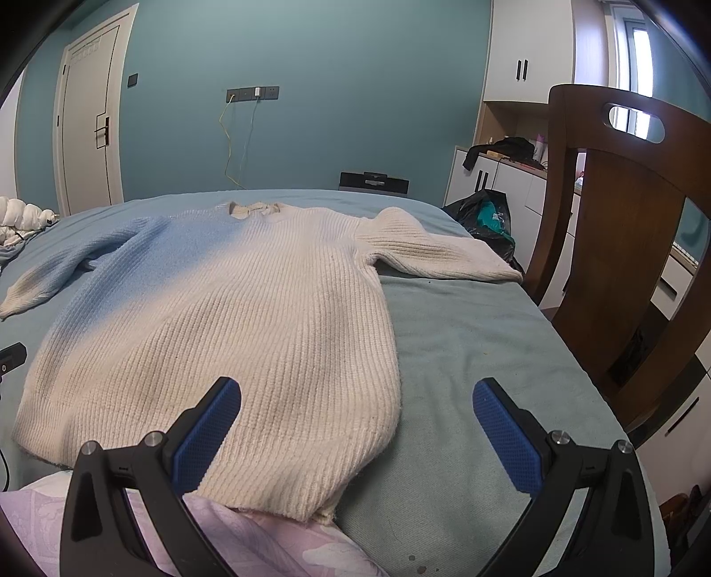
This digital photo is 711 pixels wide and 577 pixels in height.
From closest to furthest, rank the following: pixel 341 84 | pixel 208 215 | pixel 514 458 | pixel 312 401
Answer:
1. pixel 514 458
2. pixel 312 401
3. pixel 208 215
4. pixel 341 84

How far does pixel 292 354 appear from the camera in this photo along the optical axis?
0.251 metres

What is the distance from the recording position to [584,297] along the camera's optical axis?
1.150 ft

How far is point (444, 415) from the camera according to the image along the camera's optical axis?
0.242 meters

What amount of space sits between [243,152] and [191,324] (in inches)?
66.95

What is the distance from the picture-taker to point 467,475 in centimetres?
18.8

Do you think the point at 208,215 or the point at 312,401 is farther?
the point at 208,215

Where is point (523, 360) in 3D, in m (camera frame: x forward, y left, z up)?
(0.316, -0.220, -0.092)

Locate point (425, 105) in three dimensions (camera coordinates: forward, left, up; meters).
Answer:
(1.549, -0.443, 1.313)

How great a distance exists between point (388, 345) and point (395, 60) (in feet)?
6.296

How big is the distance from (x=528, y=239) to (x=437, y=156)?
41.66 inches

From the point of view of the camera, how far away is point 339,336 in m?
0.289

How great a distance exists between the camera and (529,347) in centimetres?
33.9

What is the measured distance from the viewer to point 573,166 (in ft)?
1.126

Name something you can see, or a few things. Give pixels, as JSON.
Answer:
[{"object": "lilac patterned pillow", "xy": [249, 546]}, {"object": "wooden chair", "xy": [622, 249]}]

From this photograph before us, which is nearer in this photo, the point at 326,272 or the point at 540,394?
the point at 540,394

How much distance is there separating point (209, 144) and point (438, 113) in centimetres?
161.2

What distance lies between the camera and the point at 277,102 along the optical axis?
138.0cm
